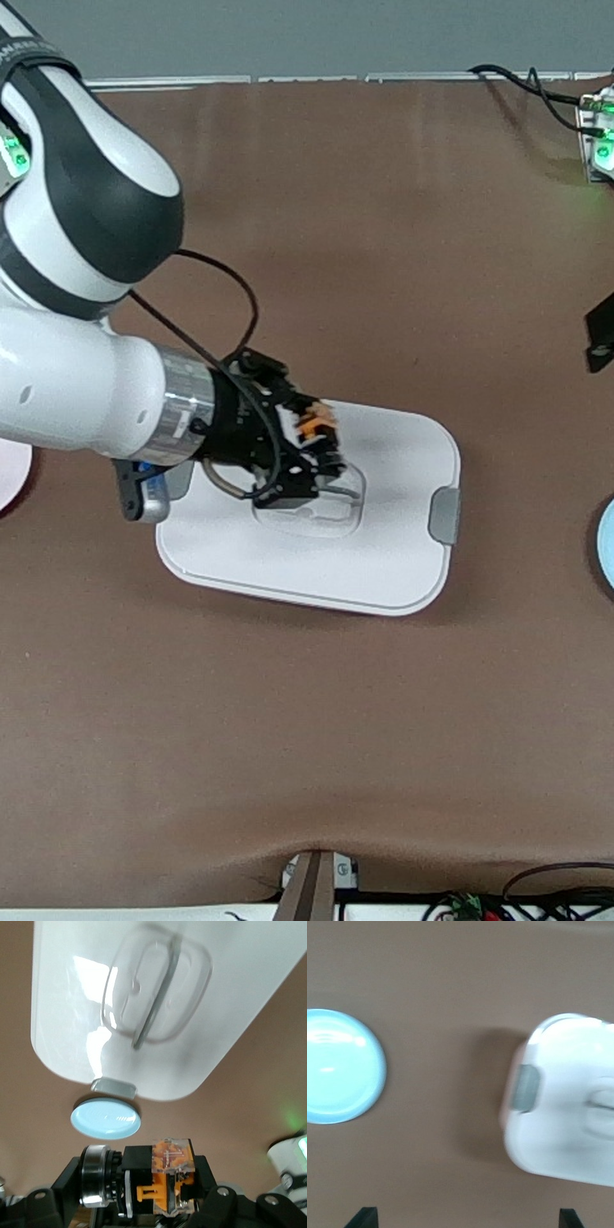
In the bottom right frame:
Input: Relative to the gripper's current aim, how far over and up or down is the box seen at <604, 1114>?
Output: Right: 191 millimetres, up: 27 millimetres.
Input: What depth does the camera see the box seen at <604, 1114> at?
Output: Around 473 millimetres.
